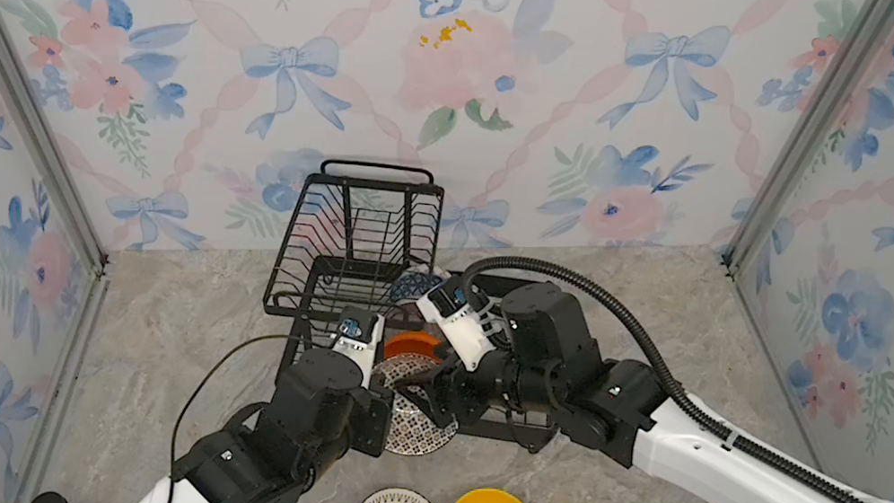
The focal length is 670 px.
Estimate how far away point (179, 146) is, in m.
1.086
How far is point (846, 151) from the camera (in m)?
0.995
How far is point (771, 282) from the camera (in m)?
1.183
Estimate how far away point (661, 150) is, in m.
1.104
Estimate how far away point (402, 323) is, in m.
0.818
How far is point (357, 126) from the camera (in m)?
1.064
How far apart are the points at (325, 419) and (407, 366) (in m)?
0.225
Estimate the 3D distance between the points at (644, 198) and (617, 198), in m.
0.046
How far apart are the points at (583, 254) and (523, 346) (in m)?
0.703
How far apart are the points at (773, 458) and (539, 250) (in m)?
0.789
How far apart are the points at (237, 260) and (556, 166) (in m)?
0.584
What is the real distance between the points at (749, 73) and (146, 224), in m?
1.013
